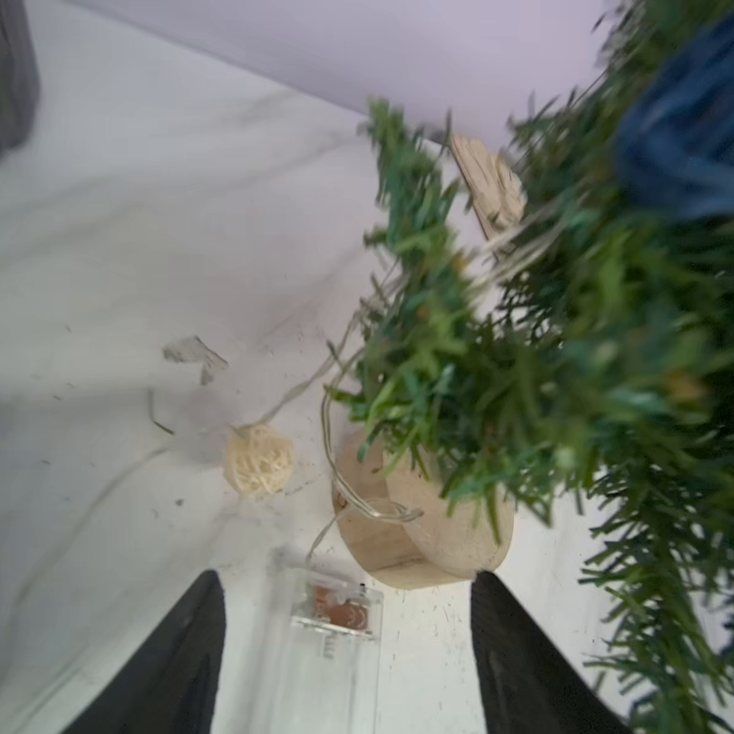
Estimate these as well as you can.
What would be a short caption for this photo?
Artificial greenery above a marbled surface
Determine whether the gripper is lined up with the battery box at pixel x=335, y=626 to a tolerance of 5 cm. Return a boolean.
False
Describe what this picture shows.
Green artificial foliage with a thin wire hangs over a round wooden piece on a white marbled surface, near a clear plastic case, a small woven cream ball and two dark gripper fingers.
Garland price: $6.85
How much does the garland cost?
The garland costs $6.85.
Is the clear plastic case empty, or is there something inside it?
There is something reddish-brown inside one end of it.
